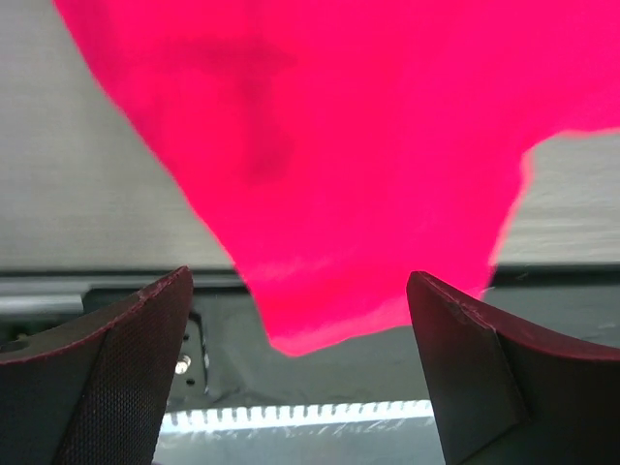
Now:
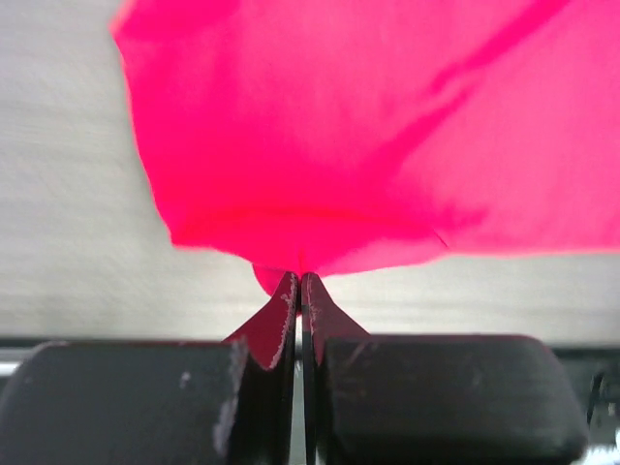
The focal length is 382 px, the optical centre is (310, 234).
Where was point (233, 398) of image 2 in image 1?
on the gripper
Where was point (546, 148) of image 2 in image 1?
out of view
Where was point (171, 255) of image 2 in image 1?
[136, 150]
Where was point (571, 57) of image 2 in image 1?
out of view
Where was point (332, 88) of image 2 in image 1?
out of view
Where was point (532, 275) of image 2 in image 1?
out of view
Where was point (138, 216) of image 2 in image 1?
[71, 91]
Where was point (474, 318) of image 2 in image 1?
[590, 226]
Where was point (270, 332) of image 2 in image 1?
on the gripper
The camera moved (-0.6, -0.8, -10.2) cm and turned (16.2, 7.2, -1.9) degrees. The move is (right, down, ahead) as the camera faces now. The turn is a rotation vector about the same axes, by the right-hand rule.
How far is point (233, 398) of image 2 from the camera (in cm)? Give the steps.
Same point in image 1: it moves with the camera, so can't triangulate
Depth ≈ 3.6 cm
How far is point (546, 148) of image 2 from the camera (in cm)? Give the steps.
Same point in image 1: out of view, so can't triangulate
Depth ≈ 33.2 cm
